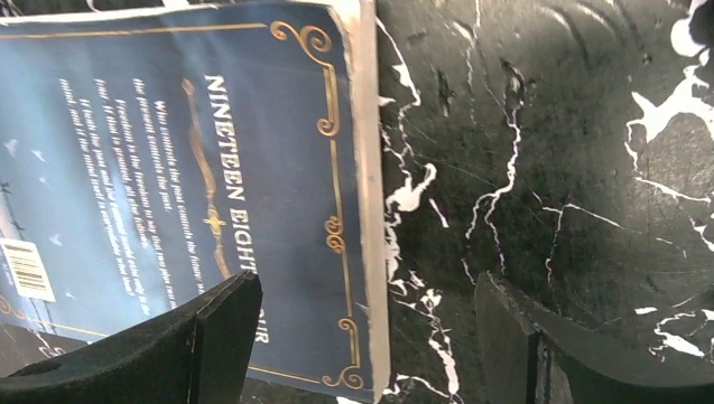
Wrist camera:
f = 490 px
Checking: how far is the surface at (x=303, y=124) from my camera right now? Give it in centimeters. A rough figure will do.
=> Depth: 15 centimeters.
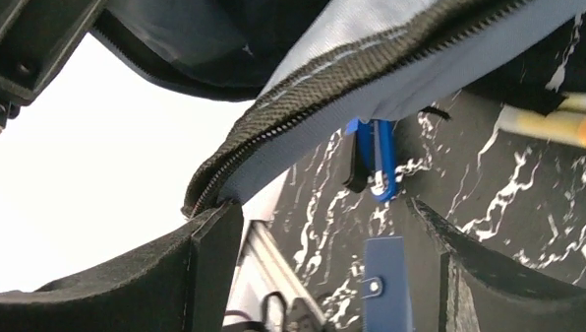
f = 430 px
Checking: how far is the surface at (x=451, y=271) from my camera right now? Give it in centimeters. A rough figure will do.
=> Depth: 8 centimeters.
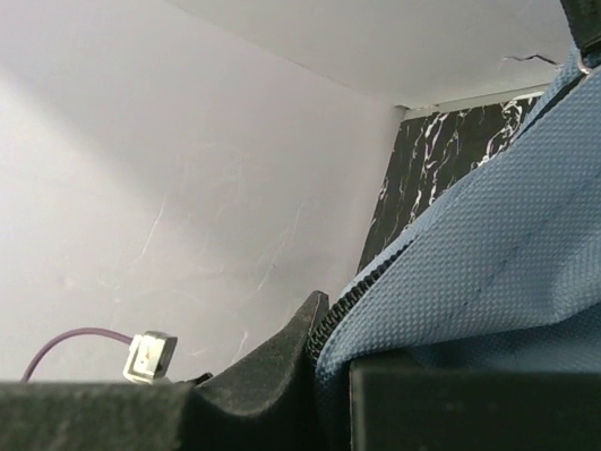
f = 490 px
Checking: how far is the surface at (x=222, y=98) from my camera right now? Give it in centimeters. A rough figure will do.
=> Depth: 78 centimeters.
